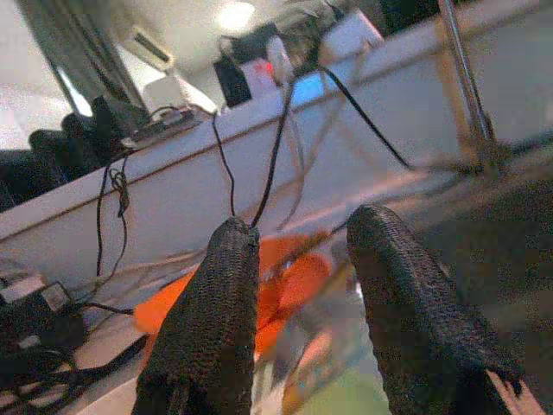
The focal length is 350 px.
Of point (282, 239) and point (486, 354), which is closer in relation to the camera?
point (486, 354)

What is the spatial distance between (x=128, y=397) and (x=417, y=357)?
0.662ft

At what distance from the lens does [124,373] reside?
0.386 meters

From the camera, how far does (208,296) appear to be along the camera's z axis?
0.224 feet

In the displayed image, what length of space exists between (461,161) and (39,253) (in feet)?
2.238

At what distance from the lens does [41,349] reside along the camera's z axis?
462mm

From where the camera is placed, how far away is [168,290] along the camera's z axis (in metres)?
0.414

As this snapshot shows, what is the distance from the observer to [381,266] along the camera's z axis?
0.253 feet

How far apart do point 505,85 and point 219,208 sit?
0.467 meters

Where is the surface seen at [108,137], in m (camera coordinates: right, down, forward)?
(-0.277, -0.117, 0.565)

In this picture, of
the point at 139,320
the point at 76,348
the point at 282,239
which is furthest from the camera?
the point at 76,348

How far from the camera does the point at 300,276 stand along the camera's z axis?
1.252 feet

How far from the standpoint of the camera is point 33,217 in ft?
1.794

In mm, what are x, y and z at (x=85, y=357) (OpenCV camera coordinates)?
(-261, 199, 468)

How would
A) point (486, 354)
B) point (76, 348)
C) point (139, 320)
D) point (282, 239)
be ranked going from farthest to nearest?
point (76, 348), point (282, 239), point (139, 320), point (486, 354)

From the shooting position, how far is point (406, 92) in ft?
1.687

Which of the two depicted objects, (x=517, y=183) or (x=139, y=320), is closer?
(x=139, y=320)

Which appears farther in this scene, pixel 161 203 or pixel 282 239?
pixel 161 203

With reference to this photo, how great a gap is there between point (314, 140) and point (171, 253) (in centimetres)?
28.5

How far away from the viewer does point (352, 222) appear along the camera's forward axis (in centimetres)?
10.1

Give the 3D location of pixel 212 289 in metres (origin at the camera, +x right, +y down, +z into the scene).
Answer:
(-0.013, 0.016, 0.070)

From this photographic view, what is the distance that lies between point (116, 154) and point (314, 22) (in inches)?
14.13

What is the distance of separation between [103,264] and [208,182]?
0.729 ft
